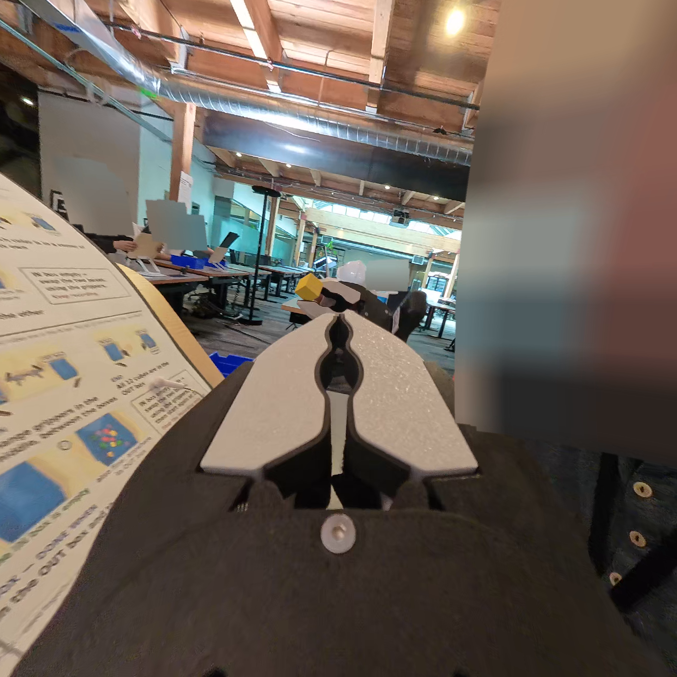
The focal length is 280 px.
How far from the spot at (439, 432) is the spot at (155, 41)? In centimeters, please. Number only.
516.7
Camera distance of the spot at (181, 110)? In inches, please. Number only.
147.3
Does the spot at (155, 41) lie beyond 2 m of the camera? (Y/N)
Y.
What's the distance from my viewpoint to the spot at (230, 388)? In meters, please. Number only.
0.084
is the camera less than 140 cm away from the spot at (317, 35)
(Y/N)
N.
